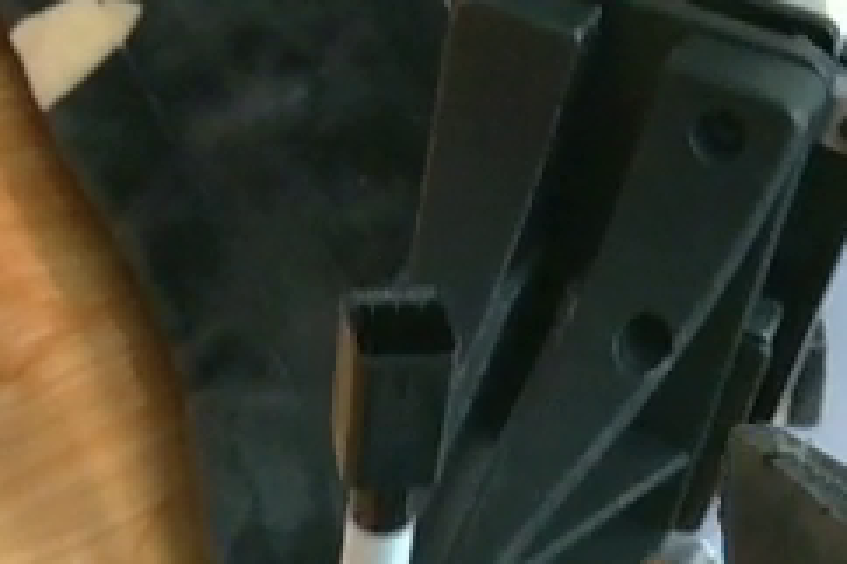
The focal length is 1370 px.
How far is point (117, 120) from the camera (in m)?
0.470
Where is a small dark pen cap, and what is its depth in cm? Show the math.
Position in the image: (397, 338)
Opposite edges: (337, 408), (446, 408)
Apparent size = 446 - 337 = 109 px
Physical size ≈ 1.3 cm
Depth = focal length · physical size / apparent size = 1370 · 1.3 / 109 = 16.3 cm
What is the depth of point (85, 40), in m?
0.474
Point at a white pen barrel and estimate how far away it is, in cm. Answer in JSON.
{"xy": [372, 558], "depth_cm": 18.3}
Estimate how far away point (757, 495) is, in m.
0.135
